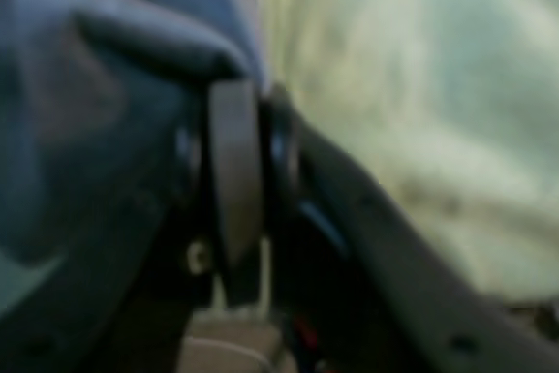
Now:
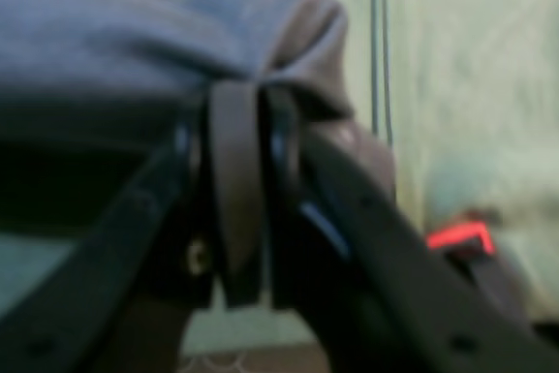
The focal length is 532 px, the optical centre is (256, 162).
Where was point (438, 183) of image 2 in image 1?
hidden
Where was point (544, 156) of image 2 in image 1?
[405, 137]
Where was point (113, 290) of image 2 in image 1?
on the gripper
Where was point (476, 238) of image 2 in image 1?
hidden
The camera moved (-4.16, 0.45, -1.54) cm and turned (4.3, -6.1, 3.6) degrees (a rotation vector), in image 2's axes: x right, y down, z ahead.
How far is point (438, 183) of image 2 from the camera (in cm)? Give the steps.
Match in image 1: hidden, so can't triangulate
Depth by eye ≈ 24.0 cm
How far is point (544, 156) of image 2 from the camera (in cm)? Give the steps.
Match in image 1: (405, 137)
Lens distortion: small
Corrected for the turn = (405, 137) rotated by (-4.3, 6.1, -3.6) degrees = (467, 165)
Shift in x = 467 - 544 = -77 px
Pixels from centre = 467 - 256 = 211 px
Depth = (focal length × move right - pixels from centre × move ahead) / shift = (532 × (-4.16) - 211 × (-1.54)) / (-77) = (-2213.12 - (-324.94)) / (-77) = -1888.18 / (-77) = 24.5 cm
